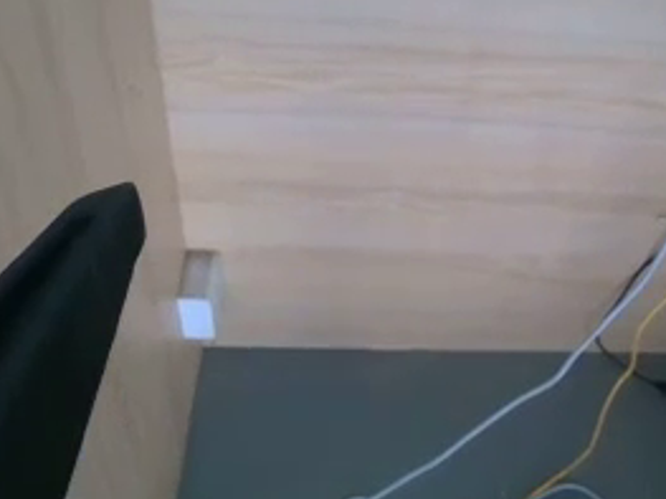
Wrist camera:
In three-dimensional space, how far apart are the surface at (89, 158) and the counter seen at (436, 51)? (Unit: centimetres)
37.7
In three-dimensional space, how far apart are the surface at (168, 416) and the surface at (457, 72)? (Unit: centimetres)
49.0
In three-dimensional space, how far apart are the surface at (469, 64) and the surface at (624, 467)? (Unit: centimetres)
58.1
In three-dimensional space, how far apart are the surface at (472, 366) and the surface at (105, 41)? (Unit: centimetres)
71.1
For my depth test, please say which of the surface at (168, 416) and the surface at (105, 41) is the farther object.
surface at (168, 416)
i need the depth for the counter seen at (436, 51)
(Unit: centimetres)
85.1
